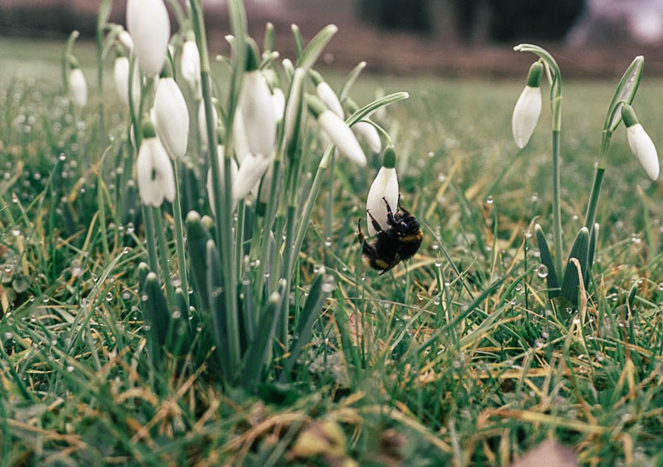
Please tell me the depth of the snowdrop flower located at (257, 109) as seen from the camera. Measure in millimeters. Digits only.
231
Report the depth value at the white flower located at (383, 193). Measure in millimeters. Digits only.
272
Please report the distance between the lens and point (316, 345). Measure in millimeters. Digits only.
283
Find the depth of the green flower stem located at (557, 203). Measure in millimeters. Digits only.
309
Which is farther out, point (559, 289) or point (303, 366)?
point (559, 289)
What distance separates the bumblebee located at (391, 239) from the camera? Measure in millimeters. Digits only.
291
